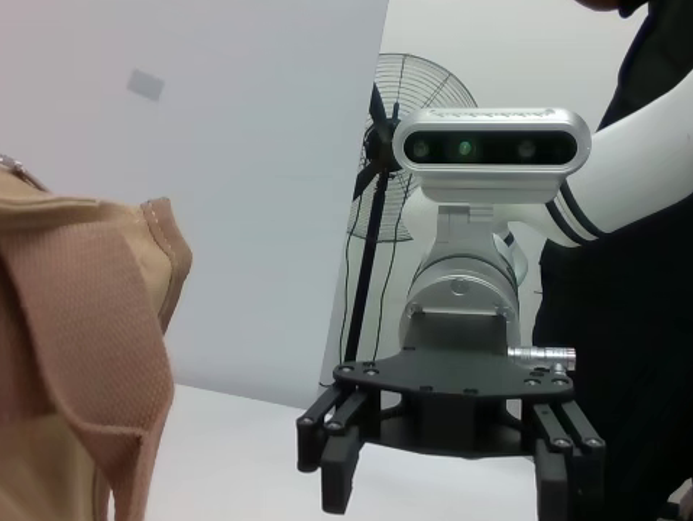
Can you tell me whether the spot at (686, 278) or the spot at (431, 29) is closer to the camera?
Answer:
The spot at (686, 278)
So how far is the spot at (485, 29) from the spot at (360, 48)? A rough figure will do. Spell it out.
Answer:
One thousand four hundred sixty-three millimetres
What distance separates the spot at (268, 193) from the camera? A rough figure will do. Spell it out.
Answer:
Seven hundred ninety-two millimetres
If you measured from the camera, how much farther would the spot at (485, 29) be than the spot at (360, 48)? A rough figure will do. Spell it out.
Answer:
One thousand three hundred seventy-seven millimetres
Find the depth of the spot at (197, 122). A rough figure will do. Spell it out.
Answer:
Seven hundred eighty-two millimetres
How far do you reckon the spot at (197, 122) is from the spot at (686, 278)? A rough figure will do. Spell it out.
Answer:
Four hundred sixty millimetres
